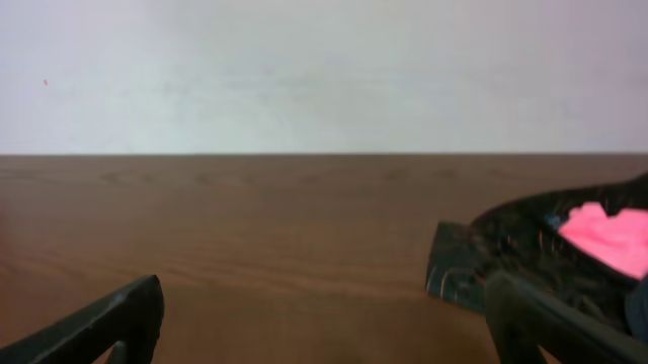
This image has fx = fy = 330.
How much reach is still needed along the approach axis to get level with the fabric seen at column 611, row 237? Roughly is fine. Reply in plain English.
The fabric seen at column 611, row 237 lies ahead of the gripper tips, along the gripper axis, by 22 cm.
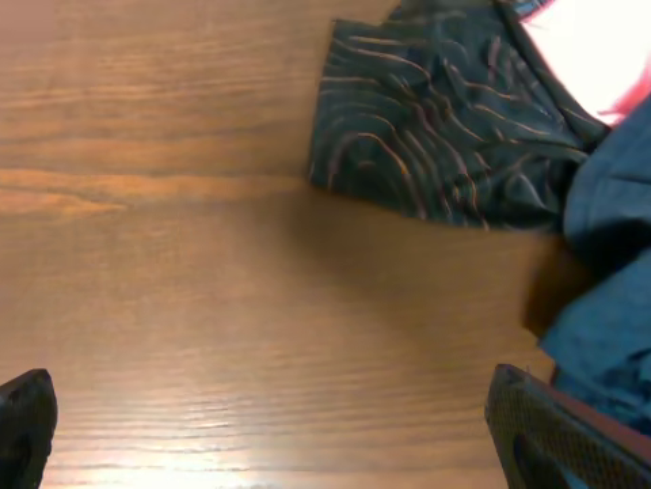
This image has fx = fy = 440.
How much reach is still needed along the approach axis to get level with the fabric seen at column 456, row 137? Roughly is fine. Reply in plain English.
The fabric seen at column 456, row 137 lies ahead of the gripper tips, along the gripper axis, by 21 cm.
